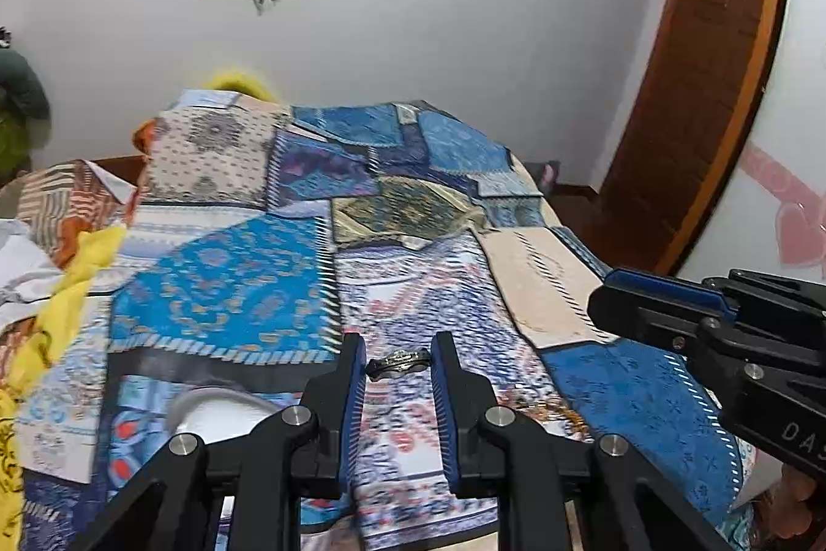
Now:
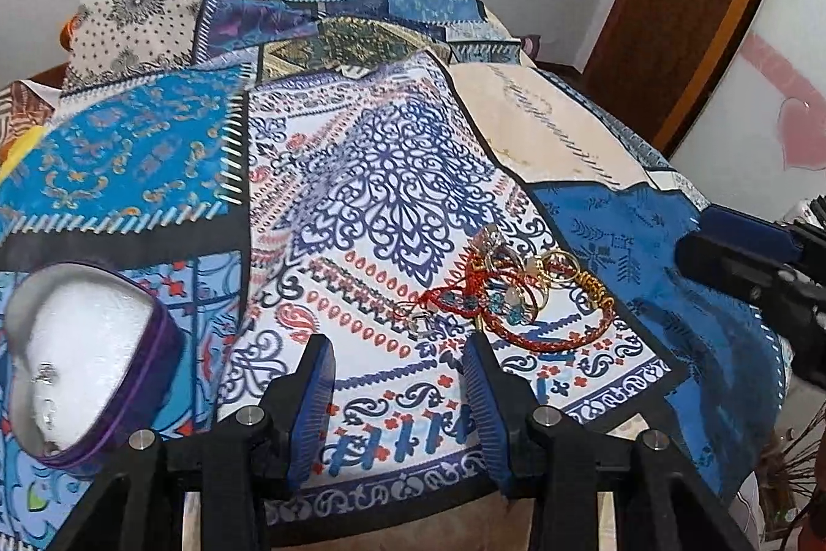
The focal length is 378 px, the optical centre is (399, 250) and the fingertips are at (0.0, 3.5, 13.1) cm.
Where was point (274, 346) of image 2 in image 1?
[390, 453]
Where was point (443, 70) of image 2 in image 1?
[483, 250]
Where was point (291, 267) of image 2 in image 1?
[395, 408]
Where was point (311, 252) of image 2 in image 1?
[408, 400]
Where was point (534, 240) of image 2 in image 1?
[540, 390]
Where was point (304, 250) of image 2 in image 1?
[402, 398]
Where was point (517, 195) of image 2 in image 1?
[531, 359]
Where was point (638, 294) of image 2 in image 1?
[605, 421]
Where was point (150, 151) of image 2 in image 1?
[261, 299]
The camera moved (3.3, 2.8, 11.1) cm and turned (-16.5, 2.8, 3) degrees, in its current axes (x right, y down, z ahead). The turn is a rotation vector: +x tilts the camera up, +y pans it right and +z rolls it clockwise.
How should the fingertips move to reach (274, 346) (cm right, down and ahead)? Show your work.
In image 1: (390, 453)
Lens distortion: large, but it has little effect on this depth
With the camera's turn undone = (390, 453) rotated by (16.5, -2.8, -3) degrees = (380, 329)
Parallax in x = 380 - 274 = 106 px
Pixels from centre = 380 - 399 = -19 px
Depth = (focal length * move right - pixels from centre * move ahead) / parallax = (378 * 3.3 - (-19) * 11.1) / 106 = (1247.4 - (-210.9)) / 106 = 1458.3 / 106 = 13.8 cm
Right of the camera: about -4.9 cm
Down from the camera: about 3.8 cm
From the fingertips = (right, down, depth) - fingertips = (-4.9, 3.8, 13.8) - (0.0, 3.5, 13.1) = (-4.9, 0.3, 0.7) cm
Is that point where the fingertips would close? maybe
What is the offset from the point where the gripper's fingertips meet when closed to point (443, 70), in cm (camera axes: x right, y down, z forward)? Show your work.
In image 1: (483, 250)
Lens distortion: too large to triangulate
Estimated depth: about 28.3 cm
Right of the camera: about 3.6 cm
Down from the camera: about -14.7 cm
From the fingertips = (right, down, depth) - fingertips = (3.6, -14.7, 28.3) - (0.0, 3.5, 13.1) = (3.6, -18.2, 15.2) cm
Is that point where the fingertips would close? no
